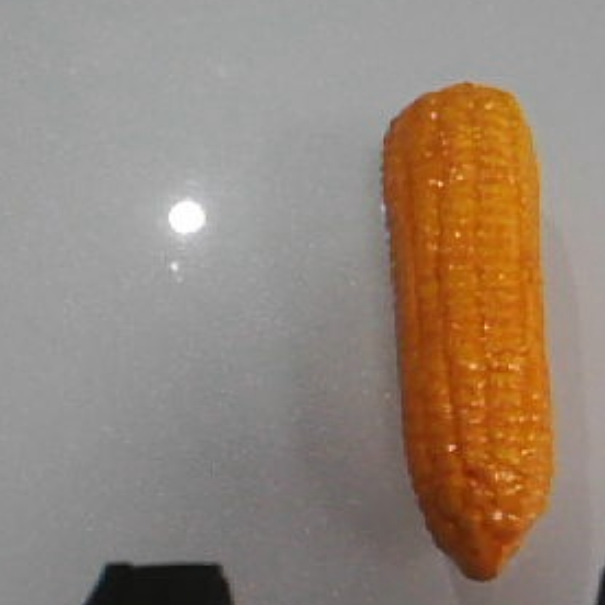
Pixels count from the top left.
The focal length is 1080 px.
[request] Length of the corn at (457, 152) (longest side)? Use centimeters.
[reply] roughly 13cm
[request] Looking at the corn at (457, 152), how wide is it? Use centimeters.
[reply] roughly 4cm
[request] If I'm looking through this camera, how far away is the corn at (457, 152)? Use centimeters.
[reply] roughly 29cm
